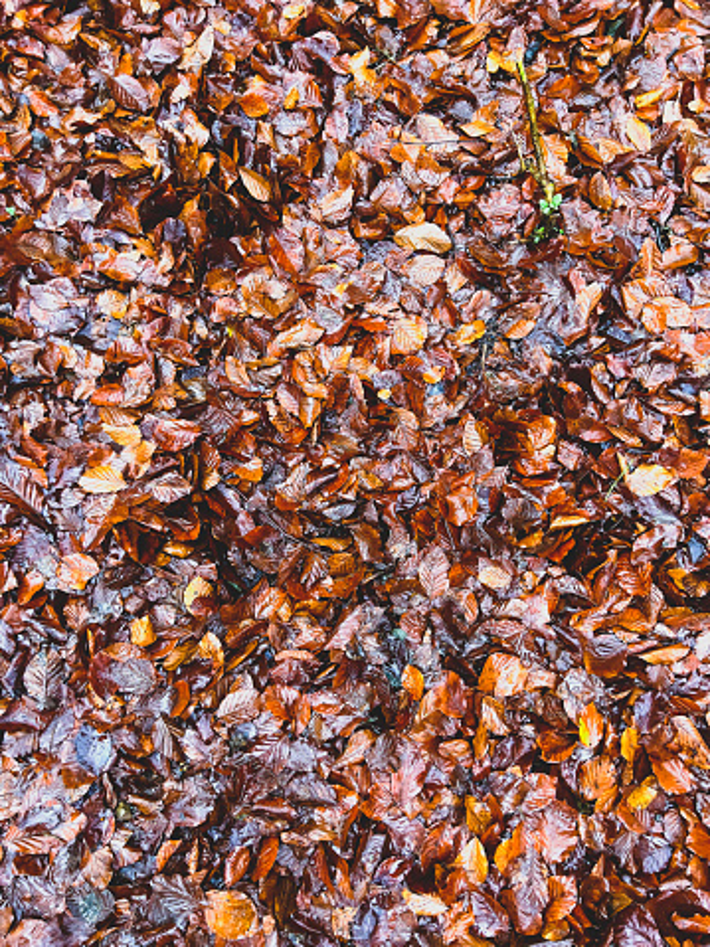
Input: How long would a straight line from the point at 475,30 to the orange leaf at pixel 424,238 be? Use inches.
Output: 12.2 inches
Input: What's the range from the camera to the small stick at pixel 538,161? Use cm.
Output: 111.7 centimeters
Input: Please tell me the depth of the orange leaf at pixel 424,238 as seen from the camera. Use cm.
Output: 110.5 centimeters
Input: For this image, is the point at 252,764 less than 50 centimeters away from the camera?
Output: No
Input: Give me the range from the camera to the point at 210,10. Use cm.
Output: 116.2 centimeters
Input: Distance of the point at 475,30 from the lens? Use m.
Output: 1.161 meters
